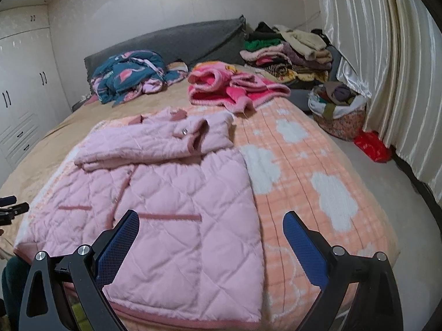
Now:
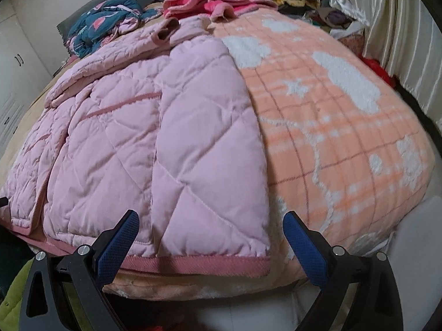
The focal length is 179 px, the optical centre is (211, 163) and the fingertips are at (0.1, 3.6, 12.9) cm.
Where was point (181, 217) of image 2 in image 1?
[219, 304]
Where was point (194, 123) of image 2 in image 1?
[227, 255]
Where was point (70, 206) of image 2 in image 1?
[133, 286]
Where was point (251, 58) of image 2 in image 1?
[264, 182]
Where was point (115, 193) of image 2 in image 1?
[176, 286]
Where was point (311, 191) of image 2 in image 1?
[287, 289]
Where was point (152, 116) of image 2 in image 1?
[197, 238]
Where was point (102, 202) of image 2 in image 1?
[166, 290]
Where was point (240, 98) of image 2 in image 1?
[255, 236]
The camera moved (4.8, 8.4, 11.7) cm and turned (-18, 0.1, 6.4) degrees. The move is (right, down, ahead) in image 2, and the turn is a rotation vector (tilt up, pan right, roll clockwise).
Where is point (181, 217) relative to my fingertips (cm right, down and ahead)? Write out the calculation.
Same point in image 1: (219, 304)
Lens distortion: too large to triangulate
Depth ≈ 11.3 cm
Right of the camera ≈ -2.0 cm
Down from the camera ≈ 3.6 cm
Offset = (right, down, depth) − fingertips = (-2.0, 3.6, 11.3) − (0.1, 3.6, 12.9) = (-2.1, 0.0, -1.6) cm
Between the fingers? maybe
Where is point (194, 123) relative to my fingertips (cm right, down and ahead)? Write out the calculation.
Same point in image 1: (227, 255)
Lens distortion: too large to triangulate
Depth ≈ 15.2 cm
Right of the camera = (x − centre x) × depth ÷ focal length = (194 − 211) × 15.2 ÷ 179 = -1.4 cm
Down from the camera = (y − centre y) × depth ÷ focal length = (123 − 163) × 15.2 ÷ 179 = -3.4 cm
Offset = (right, down, depth) − fingertips = (-1.4, -3.4, 15.2) − (0.1, 3.6, 12.9) = (-1.5, -7.0, 2.3) cm
Between the fingers? no
